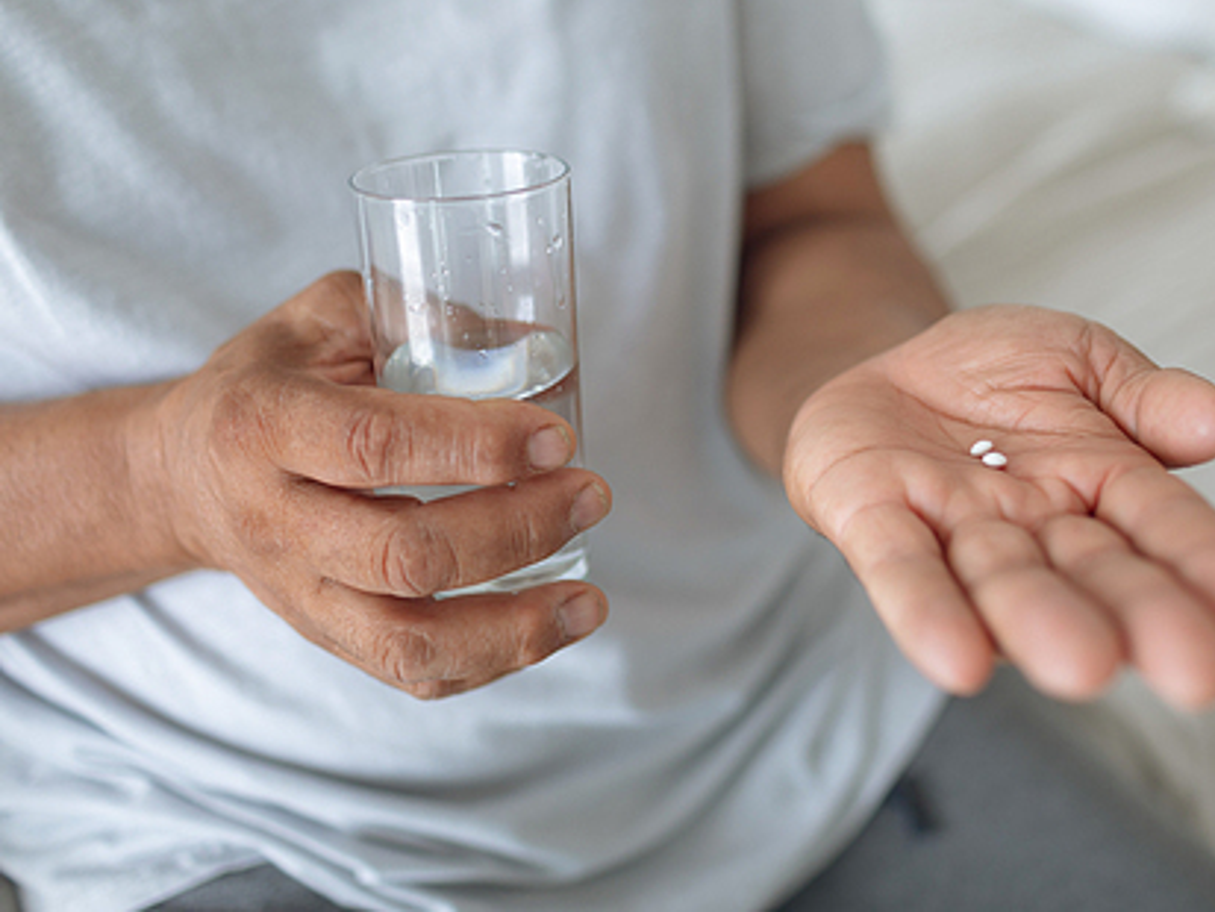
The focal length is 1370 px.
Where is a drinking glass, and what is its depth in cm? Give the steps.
Location: (475, 292)
Edges: (445, 157), (539, 581)
Apparent size = √((539 - 445)² + (581 - 157)²) = 434 px
Actual size ≈ 12.3 cm
Distance from the camera = focal length · actual size / apparent size = 1370 · 12.3 / 434 = 38.8 cm
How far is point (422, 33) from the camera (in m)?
0.500
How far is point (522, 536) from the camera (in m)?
0.380
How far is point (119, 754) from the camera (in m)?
0.493
